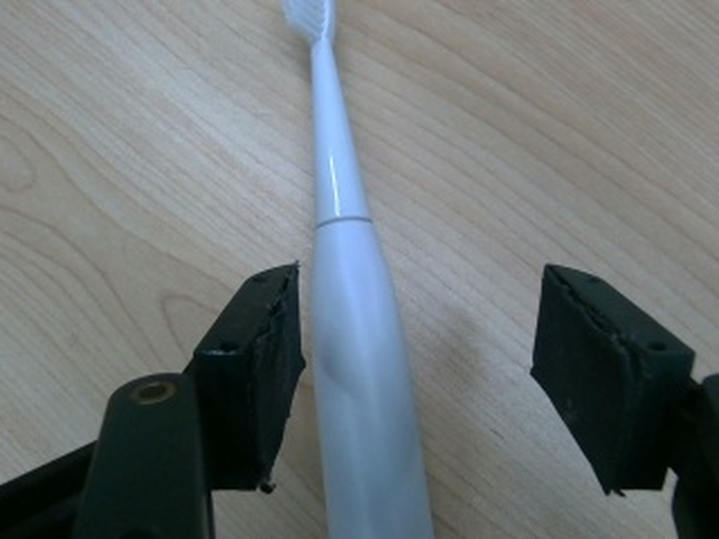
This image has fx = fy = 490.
I need to know which of pixel 380,124 and pixel 403,510 is farther from the camera. Answer: pixel 380,124
How far is the toothbrush @ 338,192 from me, looking through this camera (cm)? A rough figure will do. Just the number. Answer: 13
Next, the distance between pixel 203,81 and the toothbrush @ 338,192. (Unit: cm) A rough figure will do. Just the number. Answer: 6
If you stretched a string from pixel 335,293 straight to pixel 380,124, how long would it be (cm)? A rough figure will do. Just the number. Answer: 6
